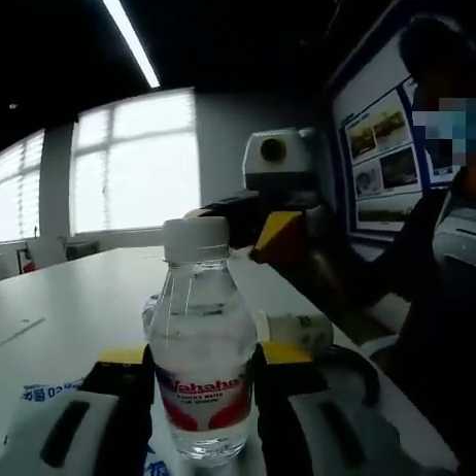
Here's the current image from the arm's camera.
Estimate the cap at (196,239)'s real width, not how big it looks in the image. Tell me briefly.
Looks like 17 mm.
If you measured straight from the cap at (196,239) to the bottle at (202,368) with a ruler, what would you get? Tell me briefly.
Roughly 53 mm.
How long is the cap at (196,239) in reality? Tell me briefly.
Roughly 27 mm.
